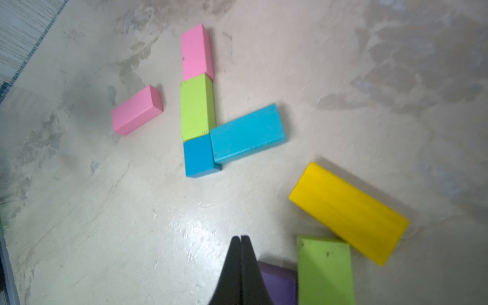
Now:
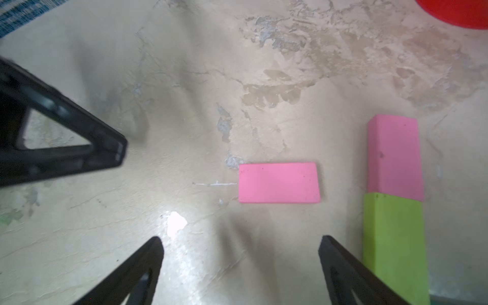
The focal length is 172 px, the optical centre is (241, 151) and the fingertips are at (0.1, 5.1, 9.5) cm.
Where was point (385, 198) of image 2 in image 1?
[185, 83]
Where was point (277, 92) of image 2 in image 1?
[138, 56]
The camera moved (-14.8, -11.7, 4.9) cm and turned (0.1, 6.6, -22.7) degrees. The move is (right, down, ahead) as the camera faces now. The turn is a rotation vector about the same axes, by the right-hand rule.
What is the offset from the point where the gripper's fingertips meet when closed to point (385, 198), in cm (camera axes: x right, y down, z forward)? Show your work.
In image 1: (185, 83)
Lens distortion: small
Corrected for the turn = (185, 83) rotated by (-0.1, -6.6, 22.7) degrees = (195, 60)
Disparity in x = 195 − 385 = -190 px
Pixels from centre = 195 − 241 = -46 px
Depth = (focal length × move right − pixels from centre × move ahead) / disparity = (172 × (-14.8) − (-46) × 4.9) / (-190) = (-2545.6 − (-225.4)) / (-190) = -2320.2 / (-190) = 12.2 cm
Right of the camera ≈ 10.3 cm
Down from the camera ≈ 3.1 cm
Offset = (right, down, depth) − fingertips = (10.3, 3.1, 12.2) − (0.1, 5.1, 9.5) = (10.2, -2.0, 2.7) cm
Would the fingertips close on that exact spot? no
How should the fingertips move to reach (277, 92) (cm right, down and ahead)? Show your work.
In image 1: (138, 56)
Lens distortion: small
Corrected for the turn = (138, 56) rotated by (-0.1, -6.6, 22.7) degrees = (159, 12)
Disparity in x = 159 − 277 = -118 px
Pixels from centre = 159 − 241 = -82 px
Depth = (focal length × move right − pixels from centre × move ahead) / disparity = (172 × (-14.8) − (-82) × 4.9) / (-118) = (-2545.6 − (-401.8)) / (-118) = -2143.8 / (-118) = 18.2 cm
Right of the camera ≈ 3.9 cm
Down from the camera ≈ -5.9 cm
Offset = (right, down, depth) − fingertips = (3.9, -5.9, 18.2) − (0.1, 5.1, 9.5) = (3.8, -11.0, 8.7) cm
Would the fingertips close on that exact spot? no
